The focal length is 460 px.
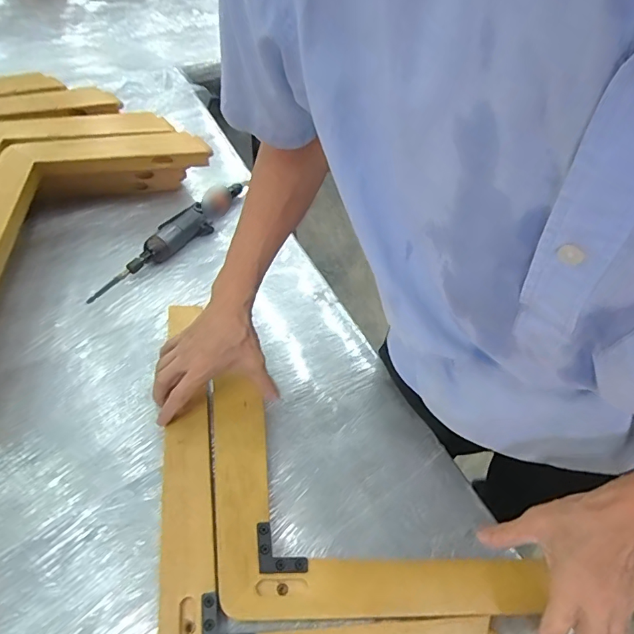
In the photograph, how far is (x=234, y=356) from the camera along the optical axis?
0.512 metres

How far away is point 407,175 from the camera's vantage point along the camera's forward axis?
27.1 centimetres

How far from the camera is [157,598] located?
427mm

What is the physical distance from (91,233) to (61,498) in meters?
0.437

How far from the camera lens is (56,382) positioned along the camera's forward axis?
0.575m

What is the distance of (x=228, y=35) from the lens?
0.327 meters

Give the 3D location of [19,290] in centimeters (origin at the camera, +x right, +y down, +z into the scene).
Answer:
(-44.1, -3.8, 66.6)

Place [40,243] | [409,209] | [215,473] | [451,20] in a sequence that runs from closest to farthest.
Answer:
[451,20], [409,209], [215,473], [40,243]

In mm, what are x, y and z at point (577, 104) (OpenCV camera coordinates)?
(98, -79, 180)

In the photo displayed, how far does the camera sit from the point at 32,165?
681mm

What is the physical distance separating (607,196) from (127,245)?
700 mm

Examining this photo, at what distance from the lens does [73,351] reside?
60.6cm

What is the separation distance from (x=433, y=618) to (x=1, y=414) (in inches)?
21.23

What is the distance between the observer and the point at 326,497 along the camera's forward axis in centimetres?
50.9

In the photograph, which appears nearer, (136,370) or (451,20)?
(451,20)

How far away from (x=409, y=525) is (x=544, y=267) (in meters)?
0.368

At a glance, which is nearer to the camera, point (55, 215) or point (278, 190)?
point (278, 190)

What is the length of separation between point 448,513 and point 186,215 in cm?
58.0

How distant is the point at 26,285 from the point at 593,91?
28.94 inches

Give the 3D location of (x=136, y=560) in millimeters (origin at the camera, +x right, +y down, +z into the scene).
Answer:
(-188, 255, 455)

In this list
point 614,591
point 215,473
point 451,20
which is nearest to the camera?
point 451,20

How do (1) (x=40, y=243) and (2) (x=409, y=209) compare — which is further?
(1) (x=40, y=243)

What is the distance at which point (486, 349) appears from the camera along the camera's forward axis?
371 millimetres
